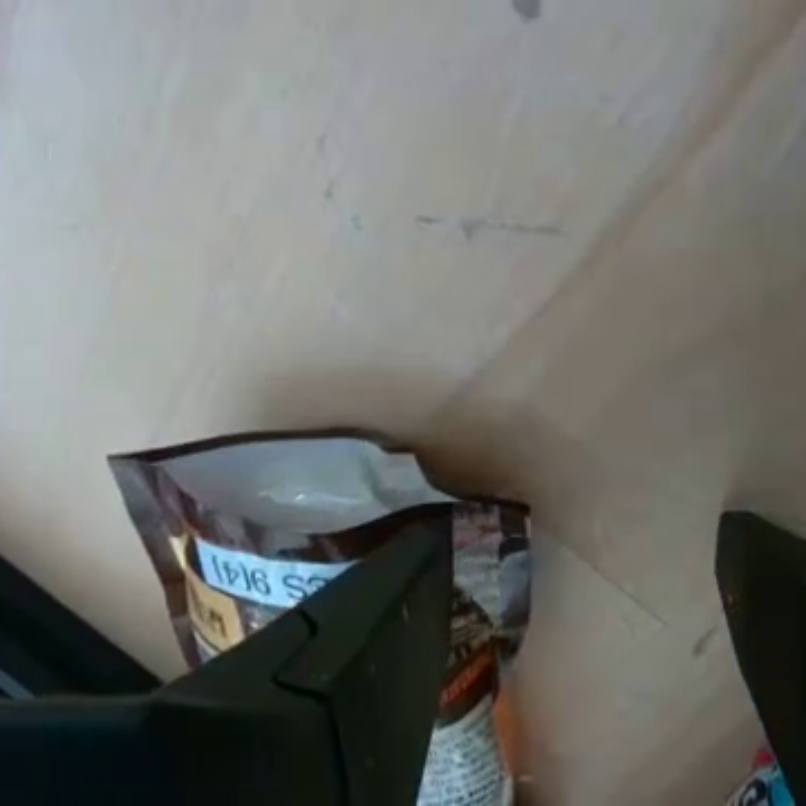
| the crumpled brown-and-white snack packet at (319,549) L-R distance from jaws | Left 37 millimeters. |
